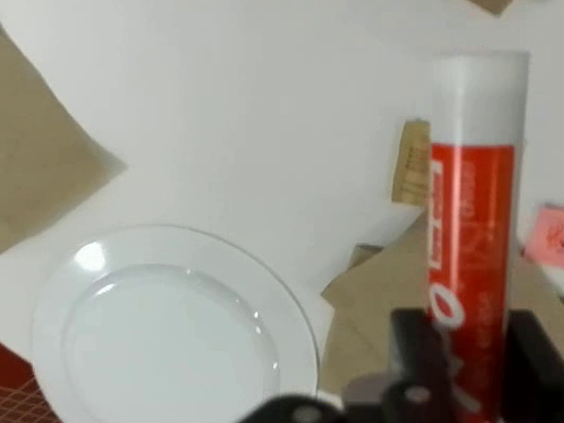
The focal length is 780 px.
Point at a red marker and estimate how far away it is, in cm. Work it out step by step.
Position in the image: (481, 200)
Edges: (427, 247), (510, 254)
Size in the image = sqrt((510 - 427)^2 + (254 - 247)^2) = 83 px
Actual size: about 1.6 cm
Distance = focal length * actual size / size in the image = 780 * 1.6 / 83 = 15.0 cm
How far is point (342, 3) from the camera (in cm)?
40.3
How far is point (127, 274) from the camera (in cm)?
47.3
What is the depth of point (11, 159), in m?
0.453
